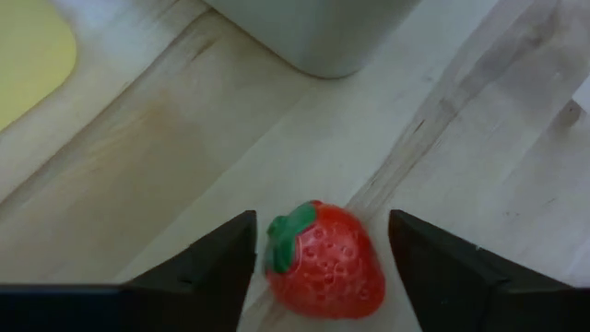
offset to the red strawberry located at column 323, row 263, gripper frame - left 0 inches, then down 0 inches, then back 1 inch
